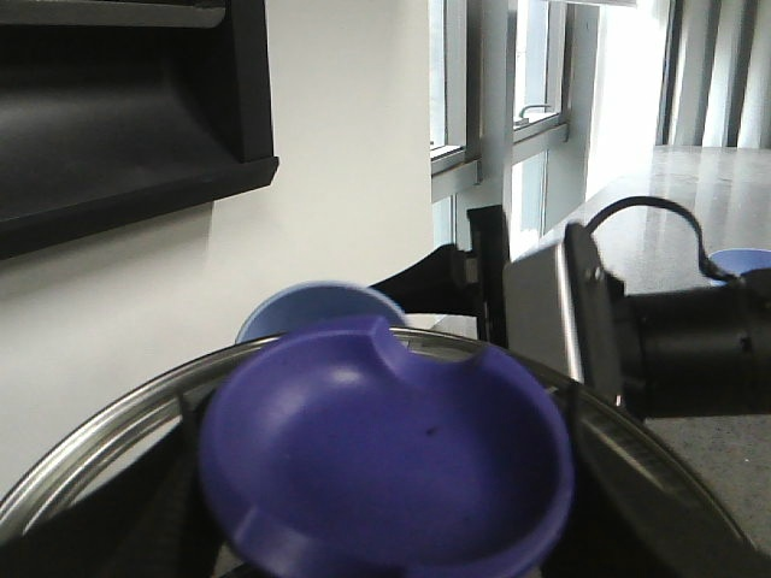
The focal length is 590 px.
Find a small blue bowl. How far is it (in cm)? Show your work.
Location: (359, 458)
Opposite edges: (200, 447), (569, 447)
Apparent size = 569 - 200 = 369 px
Actual size: about 5.1 cm
Depth = focal length * actual size / apparent size = 590 * 5.1 / 369 = 8.2 cm
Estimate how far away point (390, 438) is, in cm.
9.1
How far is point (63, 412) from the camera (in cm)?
41.6
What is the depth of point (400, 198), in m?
0.76
